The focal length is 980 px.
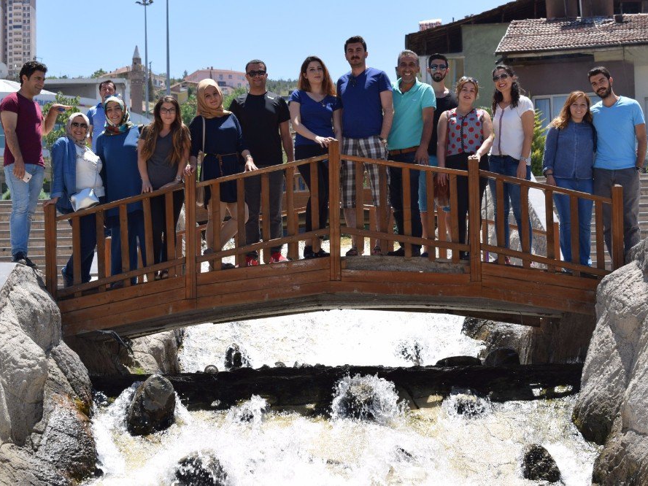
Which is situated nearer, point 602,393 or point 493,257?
point 602,393

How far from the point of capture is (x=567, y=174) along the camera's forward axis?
9.88 m

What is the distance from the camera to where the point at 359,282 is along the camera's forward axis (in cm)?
949

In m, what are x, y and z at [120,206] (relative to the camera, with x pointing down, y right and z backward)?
(-0.35, -1.96, -9.46)

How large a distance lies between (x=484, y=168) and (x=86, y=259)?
4.10 m

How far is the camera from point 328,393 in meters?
9.60

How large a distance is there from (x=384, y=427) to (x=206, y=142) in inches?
127

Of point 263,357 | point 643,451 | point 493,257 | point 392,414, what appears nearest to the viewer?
point 643,451

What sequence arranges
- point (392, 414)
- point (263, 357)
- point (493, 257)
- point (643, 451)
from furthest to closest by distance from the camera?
point (263, 357) → point (493, 257) → point (392, 414) → point (643, 451)

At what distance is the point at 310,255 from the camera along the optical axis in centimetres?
961

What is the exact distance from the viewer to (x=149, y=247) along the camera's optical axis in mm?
9539

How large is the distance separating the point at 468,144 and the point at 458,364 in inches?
109

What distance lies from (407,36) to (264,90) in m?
25.8

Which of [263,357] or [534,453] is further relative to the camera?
[263,357]

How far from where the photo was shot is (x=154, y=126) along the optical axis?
31.1 feet

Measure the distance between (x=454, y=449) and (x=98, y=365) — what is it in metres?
4.01

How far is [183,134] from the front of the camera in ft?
31.1

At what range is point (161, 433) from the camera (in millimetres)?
8795

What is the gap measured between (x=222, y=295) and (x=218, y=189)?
103 cm

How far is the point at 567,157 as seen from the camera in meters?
9.87

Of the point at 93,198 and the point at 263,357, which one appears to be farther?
the point at 263,357

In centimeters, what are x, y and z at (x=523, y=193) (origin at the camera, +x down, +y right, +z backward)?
(-48, 193, -949)

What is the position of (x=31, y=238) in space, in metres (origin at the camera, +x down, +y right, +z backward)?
(-0.07, -4.39, -14.82)
